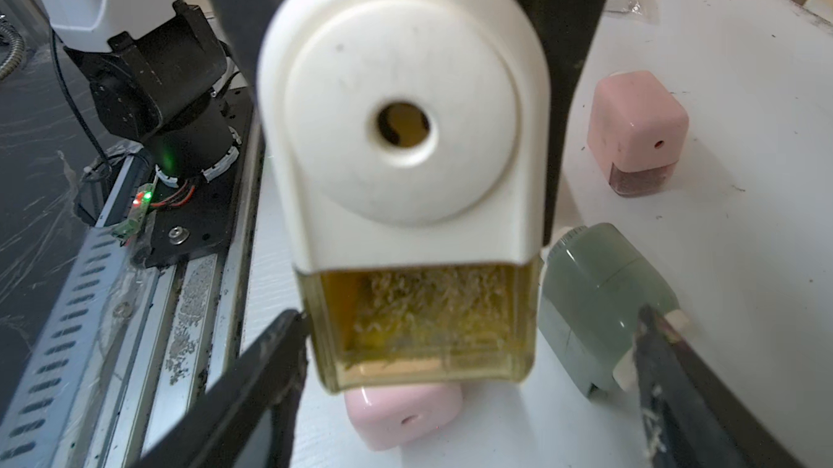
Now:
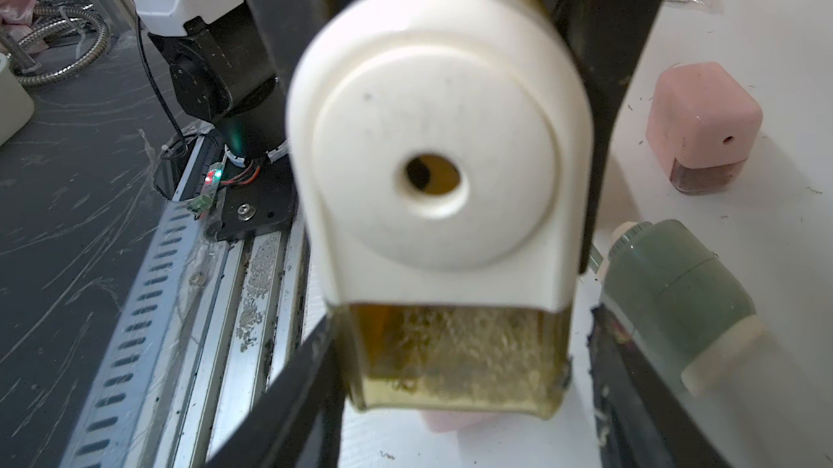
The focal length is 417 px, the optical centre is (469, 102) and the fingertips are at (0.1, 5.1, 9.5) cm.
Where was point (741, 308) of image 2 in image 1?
[666, 304]
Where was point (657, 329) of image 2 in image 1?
[589, 329]
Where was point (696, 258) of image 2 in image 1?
[625, 258]
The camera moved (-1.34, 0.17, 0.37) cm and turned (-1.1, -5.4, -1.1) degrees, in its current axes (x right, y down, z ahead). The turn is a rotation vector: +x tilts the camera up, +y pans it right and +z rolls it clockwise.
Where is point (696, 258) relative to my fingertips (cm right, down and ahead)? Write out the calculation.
In image 1: (625, 258)
Lens distortion: small
Without the rotation = (625, 258) rotated by (1.1, 5.4, 1.1) degrees = (667, 259)
Disparity in x = 667 - 696 = -29 px
Pixels from centre = 667 - 469 = 198 px
Depth = (focal length * move right - pixels from centre * move ahead) / disparity = (417 * (-1.34) - 198 * 0.37) / (-29) = (-558.78 - 73.26) / (-29) = -632.04 / (-29) = 21.8 cm
Right of the camera ≈ 11.8 cm
Down from the camera ≈ 7.6 cm
From the fingertips = (right, down, depth) - fingertips = (11.8, 7.6, 21.8) - (0.1, 5.1, 9.5) = (11.7, 2.5, 12.3) cm
Between the fingers? no
